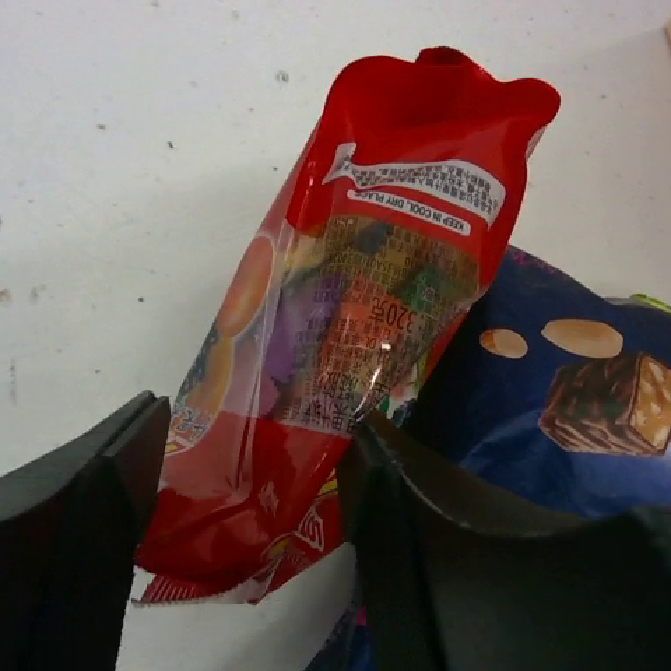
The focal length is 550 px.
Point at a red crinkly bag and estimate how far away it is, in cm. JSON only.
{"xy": [362, 280], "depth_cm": 12.5}
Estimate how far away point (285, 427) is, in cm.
12.6
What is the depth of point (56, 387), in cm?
24.2
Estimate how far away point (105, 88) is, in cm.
27.9
